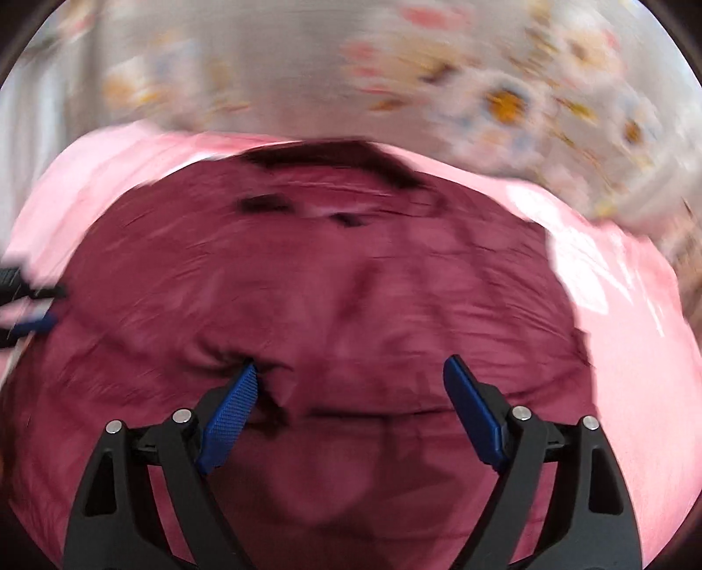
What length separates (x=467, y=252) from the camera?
22.0cm

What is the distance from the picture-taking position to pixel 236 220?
25.2 centimetres

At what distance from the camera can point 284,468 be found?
0.108 meters

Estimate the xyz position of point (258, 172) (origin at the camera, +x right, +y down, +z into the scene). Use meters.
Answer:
(-0.111, -0.134, 0.293)

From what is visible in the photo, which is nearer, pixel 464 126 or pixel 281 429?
pixel 281 429

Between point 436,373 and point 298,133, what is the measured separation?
0.436 metres

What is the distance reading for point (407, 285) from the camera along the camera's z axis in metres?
0.203

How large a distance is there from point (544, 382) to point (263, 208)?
0.989 ft

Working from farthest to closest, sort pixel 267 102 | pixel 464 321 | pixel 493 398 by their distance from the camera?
pixel 267 102 > pixel 464 321 > pixel 493 398

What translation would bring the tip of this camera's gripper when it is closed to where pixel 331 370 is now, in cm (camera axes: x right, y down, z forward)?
(-1.3, 1.4, 2.3)

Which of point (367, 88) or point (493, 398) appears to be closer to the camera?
point (493, 398)

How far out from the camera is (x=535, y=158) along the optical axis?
14.37 inches

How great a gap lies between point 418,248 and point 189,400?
0.203 metres

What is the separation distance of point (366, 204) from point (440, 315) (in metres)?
0.154

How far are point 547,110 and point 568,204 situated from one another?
0.217m

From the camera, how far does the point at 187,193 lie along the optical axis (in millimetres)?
273

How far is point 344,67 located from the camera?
297 mm

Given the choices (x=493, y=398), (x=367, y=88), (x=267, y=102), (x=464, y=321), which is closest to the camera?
(x=493, y=398)

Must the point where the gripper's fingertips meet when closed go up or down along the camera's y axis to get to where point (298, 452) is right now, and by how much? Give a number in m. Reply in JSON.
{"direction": "down", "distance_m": 0.048}

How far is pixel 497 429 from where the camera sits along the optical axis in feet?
0.214

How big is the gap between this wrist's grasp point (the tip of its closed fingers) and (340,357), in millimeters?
32

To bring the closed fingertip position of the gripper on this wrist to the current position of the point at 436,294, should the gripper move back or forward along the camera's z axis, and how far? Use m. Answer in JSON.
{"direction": "forward", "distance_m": 0.066}

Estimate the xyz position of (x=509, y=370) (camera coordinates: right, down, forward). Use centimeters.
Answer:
(10.7, 5.8, 15.2)

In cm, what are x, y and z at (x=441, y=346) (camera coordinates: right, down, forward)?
(6.0, 4.1, 16.7)

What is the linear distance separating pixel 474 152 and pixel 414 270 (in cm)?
32.9

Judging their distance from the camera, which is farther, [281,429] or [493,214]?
[493,214]

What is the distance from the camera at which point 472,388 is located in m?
0.087
